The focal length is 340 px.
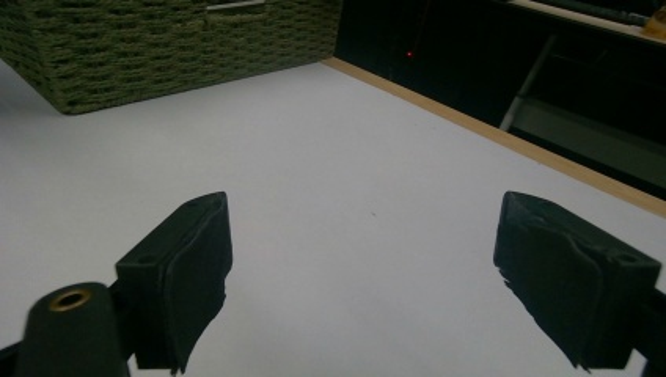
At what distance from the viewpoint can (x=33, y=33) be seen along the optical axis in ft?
0.860

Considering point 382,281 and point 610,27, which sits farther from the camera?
point 610,27

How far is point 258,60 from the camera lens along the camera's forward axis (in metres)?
0.434

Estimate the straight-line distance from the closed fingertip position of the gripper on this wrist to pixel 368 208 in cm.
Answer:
16.1

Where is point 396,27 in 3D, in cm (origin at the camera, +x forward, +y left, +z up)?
(182.7, -34.5, 86.3)

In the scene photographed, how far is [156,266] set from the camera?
6.3cm

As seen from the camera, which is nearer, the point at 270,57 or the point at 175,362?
the point at 175,362

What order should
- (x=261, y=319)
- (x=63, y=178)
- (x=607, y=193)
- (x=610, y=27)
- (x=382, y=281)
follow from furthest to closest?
(x=610, y=27)
(x=607, y=193)
(x=63, y=178)
(x=382, y=281)
(x=261, y=319)

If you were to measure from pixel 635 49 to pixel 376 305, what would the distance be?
1.038 m

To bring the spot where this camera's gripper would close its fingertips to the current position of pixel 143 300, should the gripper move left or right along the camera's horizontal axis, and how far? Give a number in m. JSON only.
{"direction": "left", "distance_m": 0.044}

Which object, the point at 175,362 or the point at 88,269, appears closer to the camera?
the point at 175,362

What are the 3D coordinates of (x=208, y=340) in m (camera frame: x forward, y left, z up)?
(0.170, 0.062, -0.076)

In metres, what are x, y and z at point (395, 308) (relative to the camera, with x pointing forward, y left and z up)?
(0.202, -0.037, -0.072)

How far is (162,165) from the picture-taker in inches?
10.65

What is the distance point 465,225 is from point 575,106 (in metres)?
1.523

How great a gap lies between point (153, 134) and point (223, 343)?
21.1 cm

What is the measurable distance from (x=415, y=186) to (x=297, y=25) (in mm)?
289

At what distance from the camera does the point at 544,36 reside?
1353 mm

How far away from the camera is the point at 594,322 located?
6.4cm

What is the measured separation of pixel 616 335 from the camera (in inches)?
2.52

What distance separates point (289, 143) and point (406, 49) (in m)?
1.715

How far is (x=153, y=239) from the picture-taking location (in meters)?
0.072

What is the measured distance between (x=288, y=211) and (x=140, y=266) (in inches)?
7.51

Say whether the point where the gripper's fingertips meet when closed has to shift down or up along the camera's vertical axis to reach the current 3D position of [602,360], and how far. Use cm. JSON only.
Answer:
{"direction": "down", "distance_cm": 2.7}

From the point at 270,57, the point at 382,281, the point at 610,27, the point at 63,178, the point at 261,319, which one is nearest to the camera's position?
the point at 261,319

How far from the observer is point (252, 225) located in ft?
0.774

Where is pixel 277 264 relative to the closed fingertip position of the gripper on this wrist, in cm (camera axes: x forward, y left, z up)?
(10.1, 4.3, -4.1)
